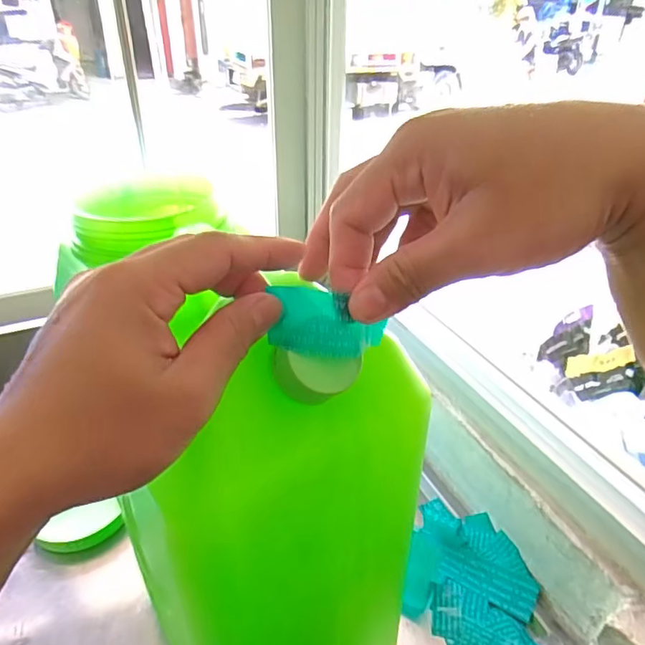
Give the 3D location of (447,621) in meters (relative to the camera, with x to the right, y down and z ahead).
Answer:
(0.128, 0.305, 0.544)

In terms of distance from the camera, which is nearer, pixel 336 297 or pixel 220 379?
pixel 220 379

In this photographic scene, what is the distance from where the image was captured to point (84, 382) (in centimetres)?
17.3

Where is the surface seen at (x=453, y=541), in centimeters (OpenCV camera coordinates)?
(14.8, 24.7, 60.2)

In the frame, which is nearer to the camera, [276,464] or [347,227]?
[347,227]

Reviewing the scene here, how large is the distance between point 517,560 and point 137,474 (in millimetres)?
514

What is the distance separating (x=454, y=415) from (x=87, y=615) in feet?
1.480

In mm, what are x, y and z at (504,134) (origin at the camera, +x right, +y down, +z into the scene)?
(61, -63, 179)

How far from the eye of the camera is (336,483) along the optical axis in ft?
0.880

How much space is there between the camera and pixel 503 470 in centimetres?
56.4

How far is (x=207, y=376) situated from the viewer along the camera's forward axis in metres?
0.199

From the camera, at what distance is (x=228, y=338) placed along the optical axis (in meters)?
0.212

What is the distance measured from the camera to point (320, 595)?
310 mm

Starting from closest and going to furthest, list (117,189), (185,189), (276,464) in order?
(276,464) < (185,189) < (117,189)

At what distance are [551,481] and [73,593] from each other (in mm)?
510

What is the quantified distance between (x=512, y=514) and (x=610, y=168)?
48.3 centimetres

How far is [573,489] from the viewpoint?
19.81 inches

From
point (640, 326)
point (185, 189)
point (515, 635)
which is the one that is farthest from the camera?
point (515, 635)

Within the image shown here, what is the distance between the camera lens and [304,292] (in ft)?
0.760

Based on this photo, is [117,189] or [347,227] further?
[117,189]

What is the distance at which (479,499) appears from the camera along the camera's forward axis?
623 millimetres

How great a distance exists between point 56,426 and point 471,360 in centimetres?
53.8

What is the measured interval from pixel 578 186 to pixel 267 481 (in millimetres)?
179
